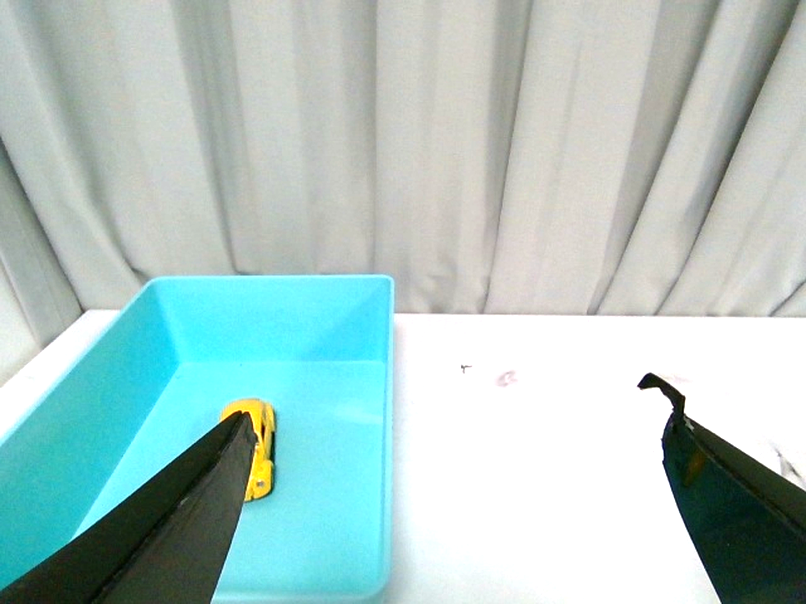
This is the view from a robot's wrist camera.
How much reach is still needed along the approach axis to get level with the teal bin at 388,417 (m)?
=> 0.180 m.
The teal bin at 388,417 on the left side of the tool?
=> Yes
